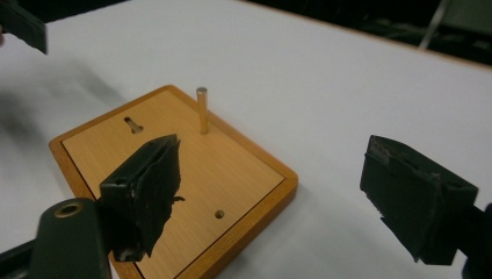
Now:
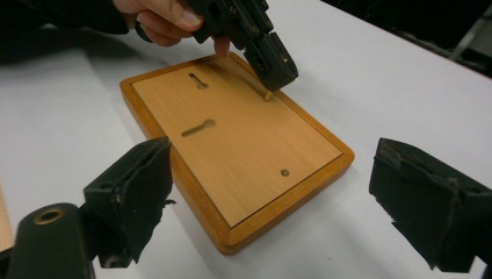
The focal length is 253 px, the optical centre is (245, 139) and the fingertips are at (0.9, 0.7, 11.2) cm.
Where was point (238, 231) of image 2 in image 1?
out of view
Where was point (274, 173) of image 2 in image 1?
[207, 217]
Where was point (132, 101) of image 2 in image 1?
[60, 162]
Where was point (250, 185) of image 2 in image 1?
[179, 237]
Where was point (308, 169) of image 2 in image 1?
[245, 204]
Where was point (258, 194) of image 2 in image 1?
[188, 247]
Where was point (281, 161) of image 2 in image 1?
[216, 200]
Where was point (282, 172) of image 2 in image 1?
[216, 214]
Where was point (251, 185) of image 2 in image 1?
[181, 237]
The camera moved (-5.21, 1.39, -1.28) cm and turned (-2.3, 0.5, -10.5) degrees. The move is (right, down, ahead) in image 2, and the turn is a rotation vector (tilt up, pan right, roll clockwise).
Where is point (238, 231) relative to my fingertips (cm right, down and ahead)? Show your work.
Match in image 1: out of view, so can't triangulate
Estimated depth ≈ 14.2 cm
Right of the camera = (x − centre x) × depth / focal length = (238 − 245) × 14.2 / 253 = -0.4 cm
Down from the camera = (y − centre y) × depth / focal length = (231 − 139) × 14.2 / 253 = 5.2 cm
From the fingertips = (right, down, depth) − fingertips = (-0.4, 5.2, 14.2) − (0.9, 0.7, 11.2) = (-1.3, 4.5, 3.0) cm
Is that point where the fingertips would close? no
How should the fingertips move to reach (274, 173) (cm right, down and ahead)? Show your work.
Match in image 1: (207, 217)
Lens distortion: small
With the camera's turn undone = (207, 217) rotated by (2.3, -0.5, 10.5) degrees = (193, 198)
Shift in x = 193 − 274 = -81 px
Pixels from centre = 193 − 245 = -52 px
Depth = (focal length × move right − pixels from centre × move ahead) / shift = (253 × (-5.21) − (-52) × (-1.28)) / (-81) = (-1318.13 − 66.56) / (-81) = -1384.69 / (-81) = 17.1 cm
Right of the camera = (x − centre x) × depth / focal length = (274 − 245) × 17.1 / 253 = 2.0 cm
Down from the camera = (y − centre y) × depth / focal length = (173 − 139) × 17.1 / 253 = 2.3 cm
From the fingertips = (right, down, depth) − fingertips = (2.0, 2.3, 17.1) − (0.9, 0.7, 11.2) = (1.1, 1.6, 5.9) cm
Is that point where the fingertips would close? no
